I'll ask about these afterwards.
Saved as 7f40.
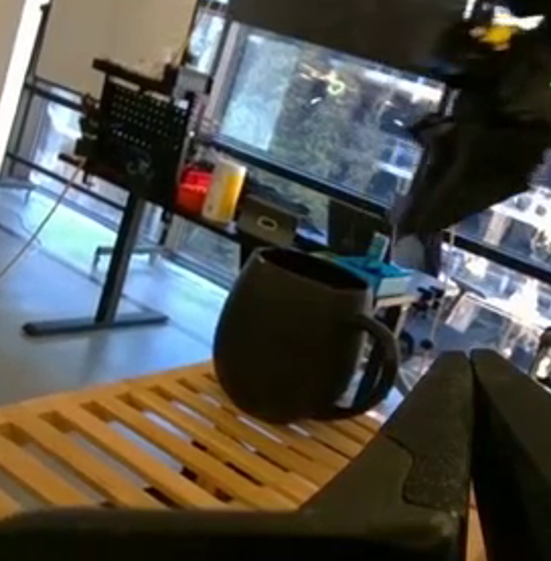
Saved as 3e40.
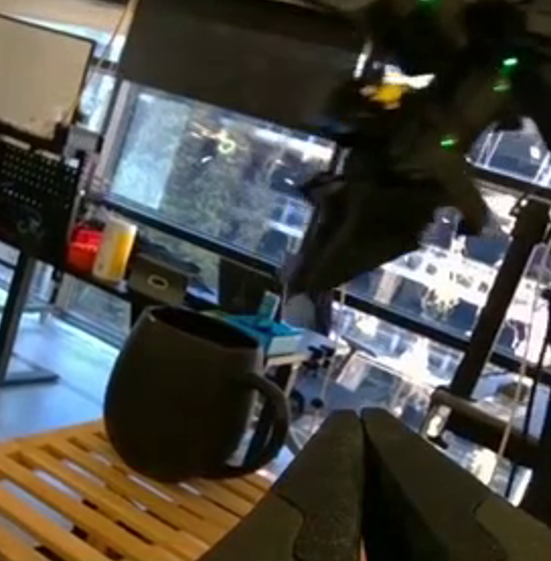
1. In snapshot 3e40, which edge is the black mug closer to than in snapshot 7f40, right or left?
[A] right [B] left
B
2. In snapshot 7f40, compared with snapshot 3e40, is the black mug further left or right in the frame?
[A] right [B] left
A
